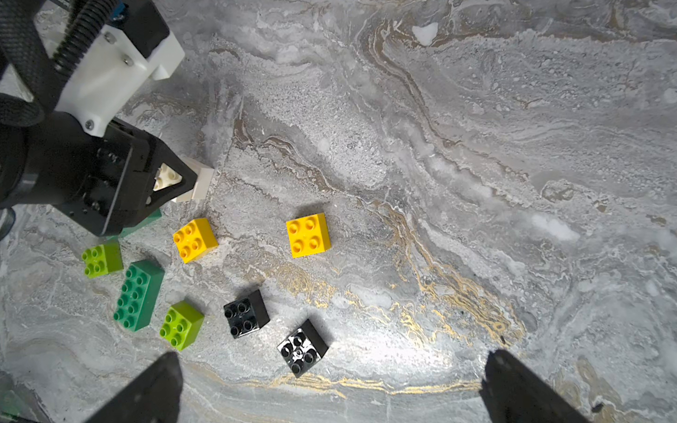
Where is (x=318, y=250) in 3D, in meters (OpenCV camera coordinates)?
(-0.018, 0.032, 0.281)

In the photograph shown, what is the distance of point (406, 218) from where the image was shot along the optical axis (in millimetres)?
274

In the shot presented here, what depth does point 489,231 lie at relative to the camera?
0.26 meters

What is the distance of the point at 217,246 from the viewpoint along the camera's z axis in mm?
332

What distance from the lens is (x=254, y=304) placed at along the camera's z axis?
30.6cm

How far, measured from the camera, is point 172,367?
0.09 meters

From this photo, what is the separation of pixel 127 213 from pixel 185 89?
16.5 cm

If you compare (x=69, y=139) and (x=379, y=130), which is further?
(x=379, y=130)

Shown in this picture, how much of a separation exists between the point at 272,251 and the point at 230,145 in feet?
0.37

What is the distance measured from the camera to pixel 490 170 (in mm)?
253

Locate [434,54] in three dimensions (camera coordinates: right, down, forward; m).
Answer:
(0.082, -0.127, 0.261)

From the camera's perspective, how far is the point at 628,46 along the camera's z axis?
0.727ft

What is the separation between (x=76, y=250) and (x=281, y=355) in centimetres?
29.2

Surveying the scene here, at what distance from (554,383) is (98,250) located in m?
0.46

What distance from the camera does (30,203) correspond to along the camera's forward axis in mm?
202

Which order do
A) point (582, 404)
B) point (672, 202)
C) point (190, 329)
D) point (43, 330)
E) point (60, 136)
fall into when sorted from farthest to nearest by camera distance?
point (43, 330)
point (190, 329)
point (582, 404)
point (672, 202)
point (60, 136)

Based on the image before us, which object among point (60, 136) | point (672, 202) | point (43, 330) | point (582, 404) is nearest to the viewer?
point (60, 136)

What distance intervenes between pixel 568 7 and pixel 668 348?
24.2cm

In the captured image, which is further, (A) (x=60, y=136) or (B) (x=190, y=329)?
(B) (x=190, y=329)

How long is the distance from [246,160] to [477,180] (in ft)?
0.72

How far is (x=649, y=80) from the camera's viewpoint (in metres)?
0.22

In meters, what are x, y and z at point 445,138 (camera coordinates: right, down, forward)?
(0.091, -0.059, 0.261)

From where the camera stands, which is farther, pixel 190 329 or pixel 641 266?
pixel 190 329
